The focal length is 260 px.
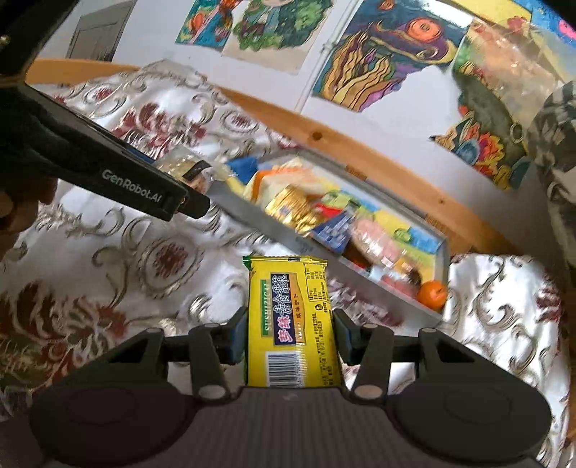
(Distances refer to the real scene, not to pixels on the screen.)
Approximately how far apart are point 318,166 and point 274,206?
245mm

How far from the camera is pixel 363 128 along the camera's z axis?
0.528 metres

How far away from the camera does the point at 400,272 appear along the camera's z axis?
32.0 centimetres

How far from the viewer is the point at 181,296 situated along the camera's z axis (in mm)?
241

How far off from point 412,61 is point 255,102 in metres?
0.371

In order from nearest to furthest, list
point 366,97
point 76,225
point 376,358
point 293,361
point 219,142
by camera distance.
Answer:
1. point 376,358
2. point 293,361
3. point 76,225
4. point 219,142
5. point 366,97

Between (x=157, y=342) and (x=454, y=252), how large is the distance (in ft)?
1.752

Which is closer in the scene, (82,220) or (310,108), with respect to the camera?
(82,220)

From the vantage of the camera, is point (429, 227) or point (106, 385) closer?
point (106, 385)

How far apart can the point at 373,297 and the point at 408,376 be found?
0.323 ft

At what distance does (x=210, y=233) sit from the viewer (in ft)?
1.065

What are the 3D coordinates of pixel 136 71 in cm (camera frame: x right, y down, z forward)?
(-29.9, -34.5, 36.4)

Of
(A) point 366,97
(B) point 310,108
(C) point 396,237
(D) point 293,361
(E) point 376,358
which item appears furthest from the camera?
(B) point 310,108

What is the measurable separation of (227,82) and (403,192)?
21.27 inches

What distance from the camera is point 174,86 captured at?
0.371 metres

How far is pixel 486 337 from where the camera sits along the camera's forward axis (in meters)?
0.246

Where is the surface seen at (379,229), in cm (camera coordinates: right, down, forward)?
(11.3, -2.5, 32.9)

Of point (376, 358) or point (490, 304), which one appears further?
point (490, 304)

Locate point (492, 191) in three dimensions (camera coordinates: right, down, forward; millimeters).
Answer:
(438, -125, 448)

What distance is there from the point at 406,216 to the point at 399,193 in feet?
0.156

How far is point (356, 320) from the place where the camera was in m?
0.262

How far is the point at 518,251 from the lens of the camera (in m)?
0.403

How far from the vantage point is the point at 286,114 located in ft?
1.701
